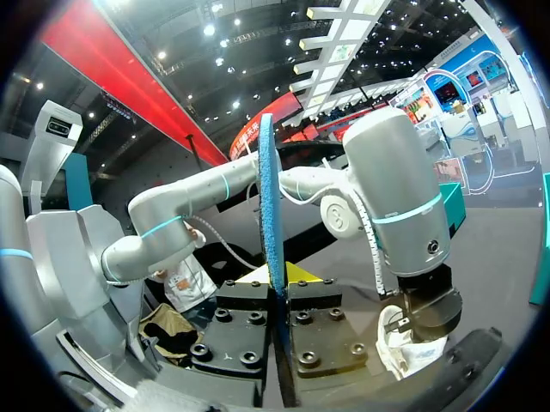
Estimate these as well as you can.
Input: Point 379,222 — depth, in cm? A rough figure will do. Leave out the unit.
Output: 18
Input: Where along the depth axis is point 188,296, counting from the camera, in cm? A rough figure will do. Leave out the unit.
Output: 104
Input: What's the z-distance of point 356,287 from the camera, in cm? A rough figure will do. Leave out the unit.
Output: 52
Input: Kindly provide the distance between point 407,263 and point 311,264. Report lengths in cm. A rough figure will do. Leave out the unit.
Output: 79
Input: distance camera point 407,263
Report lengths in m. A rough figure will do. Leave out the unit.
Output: 0.15
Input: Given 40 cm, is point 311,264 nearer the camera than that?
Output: no
